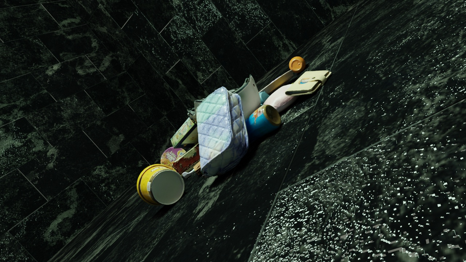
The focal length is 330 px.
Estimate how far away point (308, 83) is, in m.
0.858
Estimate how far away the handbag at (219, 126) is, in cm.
79.3
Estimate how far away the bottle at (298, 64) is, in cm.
141.8
